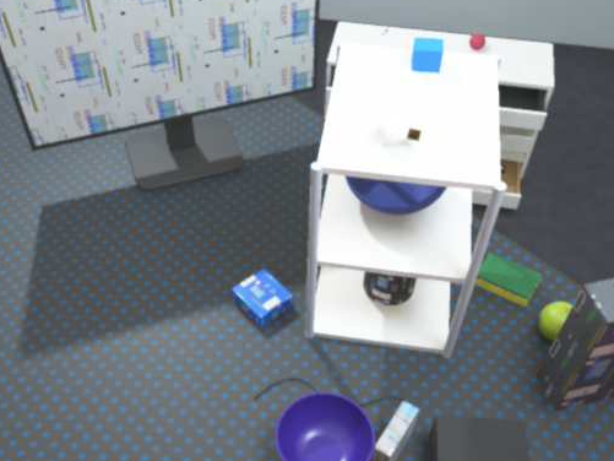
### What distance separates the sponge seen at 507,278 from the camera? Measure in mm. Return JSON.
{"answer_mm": 1241}

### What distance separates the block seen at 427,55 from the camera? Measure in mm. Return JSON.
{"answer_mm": 1019}

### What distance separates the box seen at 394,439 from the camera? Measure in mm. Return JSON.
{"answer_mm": 983}

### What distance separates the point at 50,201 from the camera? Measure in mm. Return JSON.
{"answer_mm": 1379}

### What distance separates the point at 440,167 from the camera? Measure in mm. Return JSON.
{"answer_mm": 908}

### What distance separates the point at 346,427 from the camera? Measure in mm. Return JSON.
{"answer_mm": 1056}

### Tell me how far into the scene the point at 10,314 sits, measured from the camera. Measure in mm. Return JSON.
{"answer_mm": 1197}

